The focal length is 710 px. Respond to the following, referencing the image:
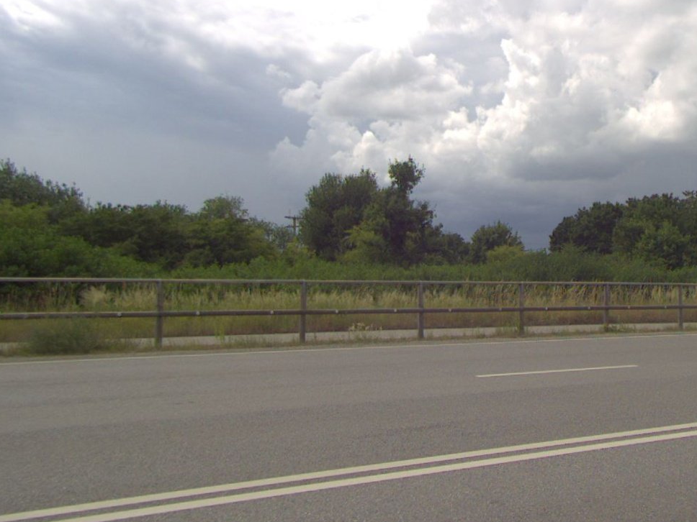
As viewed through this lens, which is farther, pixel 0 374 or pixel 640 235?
pixel 640 235

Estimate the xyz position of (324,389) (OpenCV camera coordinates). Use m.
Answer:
(-0.25, 1.43, 8.35)

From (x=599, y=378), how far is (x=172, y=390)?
5.23m

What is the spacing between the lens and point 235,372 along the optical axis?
9479mm

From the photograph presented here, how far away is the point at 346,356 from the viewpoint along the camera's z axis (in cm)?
1101

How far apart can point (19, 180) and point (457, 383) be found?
4498cm

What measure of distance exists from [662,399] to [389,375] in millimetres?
3398

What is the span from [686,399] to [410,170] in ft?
115

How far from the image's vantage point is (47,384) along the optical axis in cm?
859

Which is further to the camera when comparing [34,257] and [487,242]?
[487,242]

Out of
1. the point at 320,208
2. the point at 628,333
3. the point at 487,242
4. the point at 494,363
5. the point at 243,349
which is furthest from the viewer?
the point at 487,242

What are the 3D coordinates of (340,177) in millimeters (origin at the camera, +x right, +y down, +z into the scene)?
(-539, -6984, 62129)

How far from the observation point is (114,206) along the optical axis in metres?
37.2

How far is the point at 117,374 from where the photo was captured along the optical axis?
9361 mm

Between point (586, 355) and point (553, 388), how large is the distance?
3.26 metres

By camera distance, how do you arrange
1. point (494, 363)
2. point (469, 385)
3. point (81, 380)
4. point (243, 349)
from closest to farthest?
1. point (469, 385)
2. point (81, 380)
3. point (494, 363)
4. point (243, 349)

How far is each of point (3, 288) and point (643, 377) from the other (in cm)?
1632

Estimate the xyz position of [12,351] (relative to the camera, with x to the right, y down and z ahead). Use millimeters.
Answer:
(-4948, 1302, 11444)

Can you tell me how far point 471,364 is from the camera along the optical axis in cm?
1013

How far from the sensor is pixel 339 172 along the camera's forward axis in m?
62.0

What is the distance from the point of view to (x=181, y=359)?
10882 millimetres

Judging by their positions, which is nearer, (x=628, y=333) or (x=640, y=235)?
(x=628, y=333)

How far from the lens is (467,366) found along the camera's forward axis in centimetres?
999
